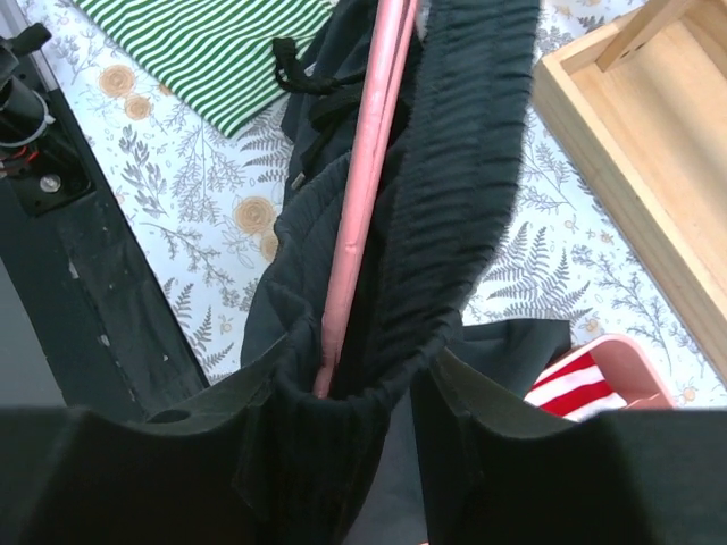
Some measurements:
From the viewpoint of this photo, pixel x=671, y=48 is 51.6 cm away.
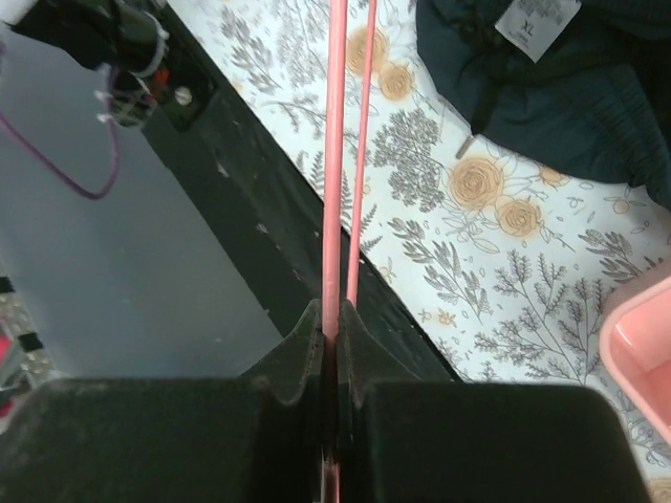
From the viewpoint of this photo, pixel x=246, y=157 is 41.4 cm away.
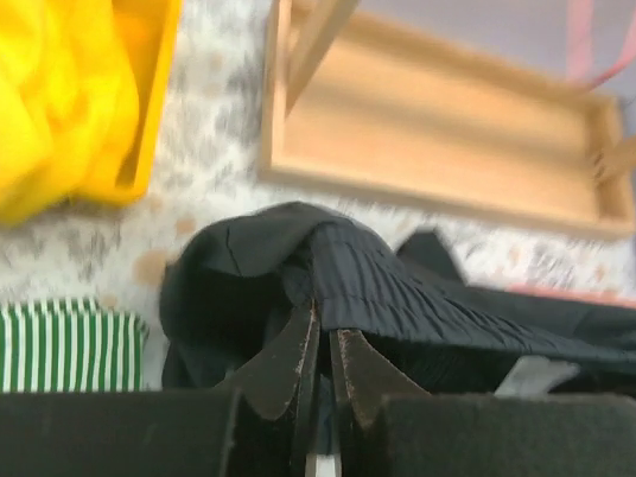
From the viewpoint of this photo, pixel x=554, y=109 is 74.2 cm away.
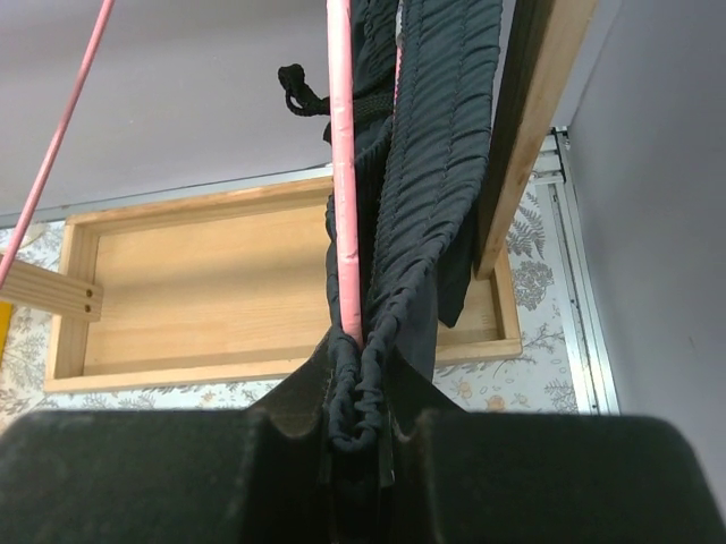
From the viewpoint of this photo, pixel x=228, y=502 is 3.0 cm away.
